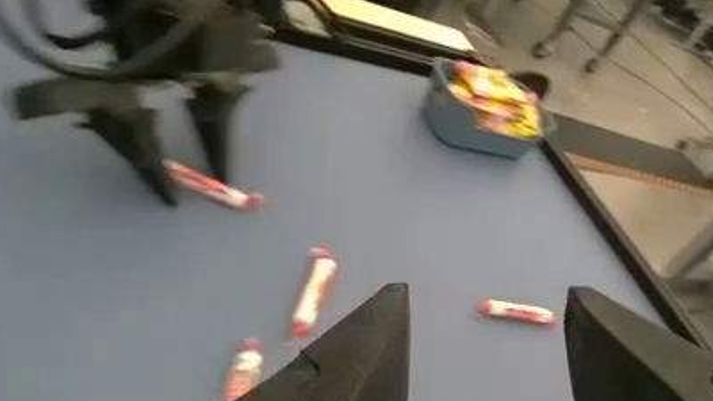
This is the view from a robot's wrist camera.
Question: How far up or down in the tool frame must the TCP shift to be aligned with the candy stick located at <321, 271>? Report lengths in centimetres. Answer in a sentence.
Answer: The TCP, moving up or down in the gripper's frame to center on the candy stick located at <321, 271>, needs to go 13.9 cm down.

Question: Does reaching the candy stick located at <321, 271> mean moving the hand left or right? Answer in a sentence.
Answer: With the gripper as reference, the candy stick located at <321, 271> sits to the left.

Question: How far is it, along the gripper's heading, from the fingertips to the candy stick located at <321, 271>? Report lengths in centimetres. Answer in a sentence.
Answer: The gripper's remaining advance to be level with the candy stick located at <321, 271> is 28.3 cm.

